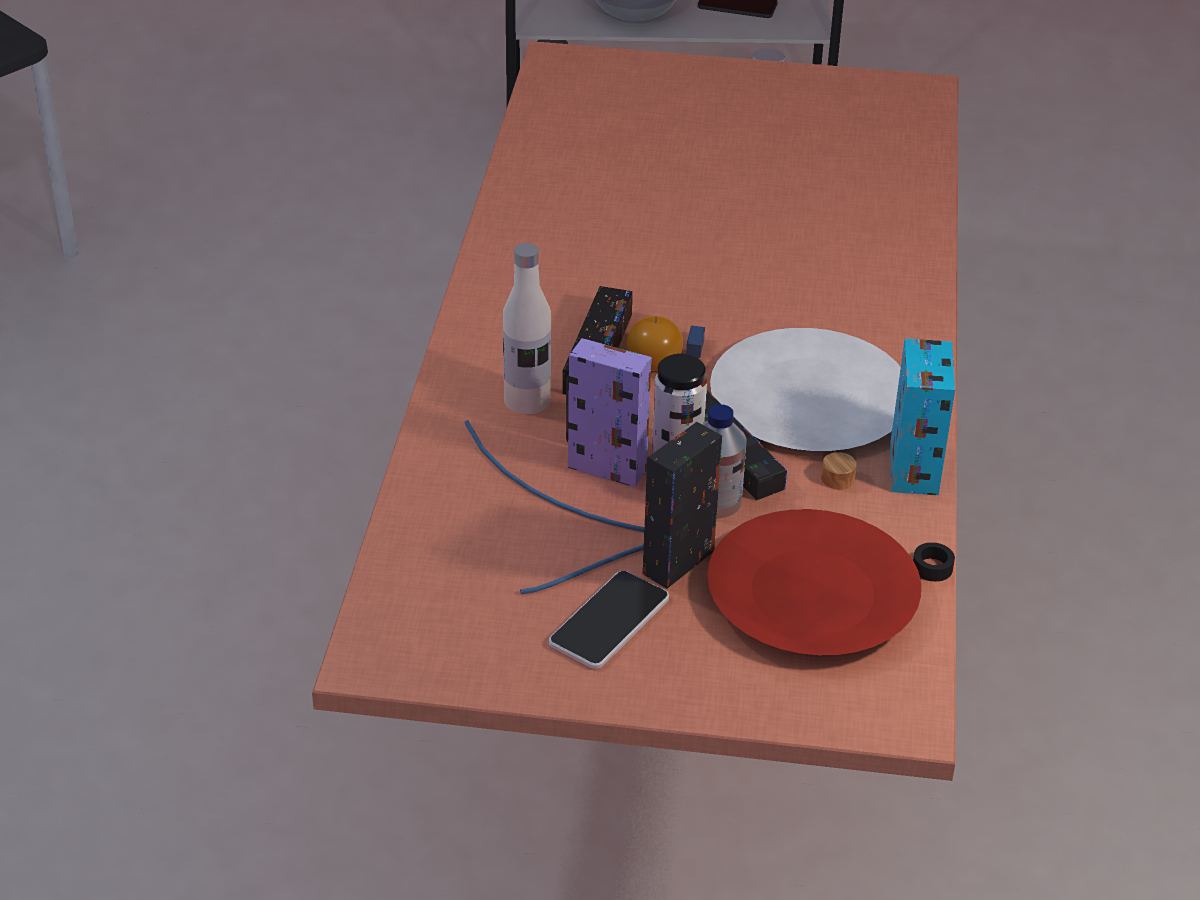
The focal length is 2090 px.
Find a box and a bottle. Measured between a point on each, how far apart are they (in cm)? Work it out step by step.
Box: at (922, 416), depth ≈ 247.7 cm
Bottle: at (527, 337), depth ≈ 258.5 cm
Gap across the image ≈ 48.2 cm
Depth gap = 258.5 - 247.7 = 10.8 cm
Distance = √(gap across the image² + depth gap²) = √(48.2² + 10.8²) = 49.4 cm
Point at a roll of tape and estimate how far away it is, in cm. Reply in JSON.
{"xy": [936, 554], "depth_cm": 245.8}
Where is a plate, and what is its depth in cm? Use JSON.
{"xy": [809, 388], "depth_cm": 270.6}
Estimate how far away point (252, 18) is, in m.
4.857
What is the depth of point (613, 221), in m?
3.008
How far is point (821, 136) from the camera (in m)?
3.201
